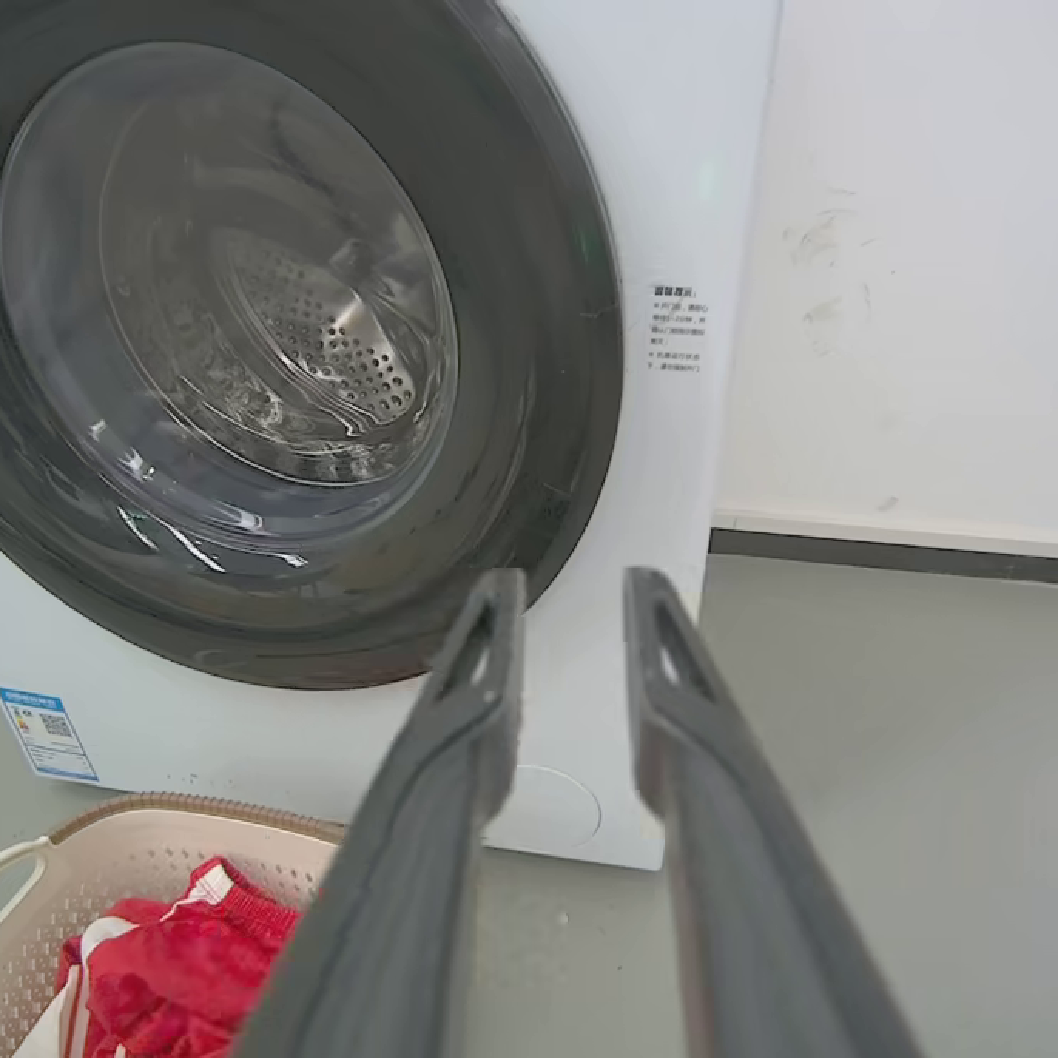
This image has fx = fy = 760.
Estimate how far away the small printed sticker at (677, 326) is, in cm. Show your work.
Physical span ≈ 4.6 cm
Edges: (674, 370), (681, 284)
Span in pixels = √((681 - 674)² + (370 - 284)²) = 86 px
Distance = focal length · physical span / span in pixels = 760 · 4.6 / 86 = 40.7 cm
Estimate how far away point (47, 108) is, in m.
0.428
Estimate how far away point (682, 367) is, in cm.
43.3
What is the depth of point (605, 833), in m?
0.655
